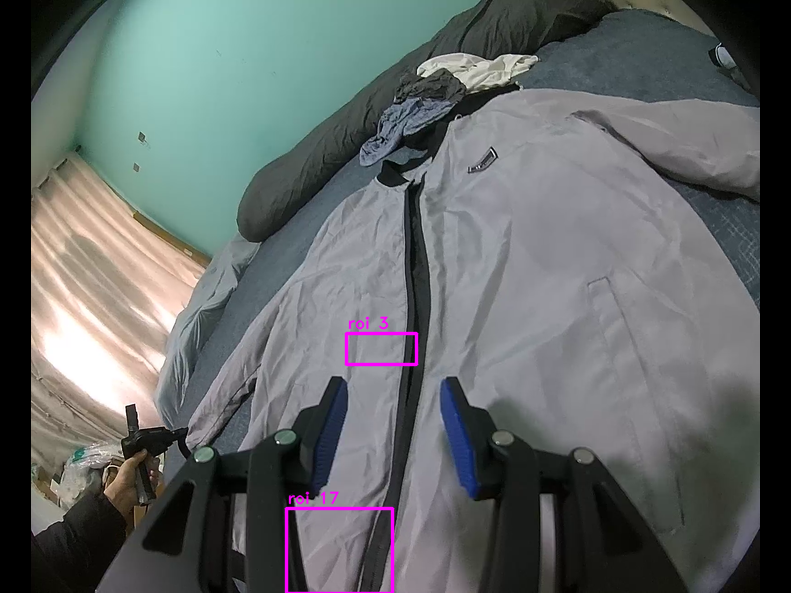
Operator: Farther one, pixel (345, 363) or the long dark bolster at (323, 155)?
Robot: The long dark bolster at (323, 155)
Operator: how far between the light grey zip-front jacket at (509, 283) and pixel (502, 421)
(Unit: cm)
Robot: Approx. 9.9 centimetres
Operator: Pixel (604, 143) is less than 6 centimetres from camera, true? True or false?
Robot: False
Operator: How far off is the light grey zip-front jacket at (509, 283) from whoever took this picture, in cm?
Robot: Approx. 19.0 centimetres
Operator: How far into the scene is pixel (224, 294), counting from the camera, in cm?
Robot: Approx. 109.8 centimetres
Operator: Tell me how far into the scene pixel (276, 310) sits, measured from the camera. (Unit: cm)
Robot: Approx. 41.5 centimetres
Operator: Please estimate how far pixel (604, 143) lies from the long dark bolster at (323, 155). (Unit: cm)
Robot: Approx. 92.4 centimetres
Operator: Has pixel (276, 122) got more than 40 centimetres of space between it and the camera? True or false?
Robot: True
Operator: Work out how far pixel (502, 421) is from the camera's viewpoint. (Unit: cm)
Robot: Approx. 13.8 centimetres
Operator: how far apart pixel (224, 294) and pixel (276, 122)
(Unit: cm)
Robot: Approx. 84.4 centimetres
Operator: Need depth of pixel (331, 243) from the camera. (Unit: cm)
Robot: Approx. 44.7 centimetres
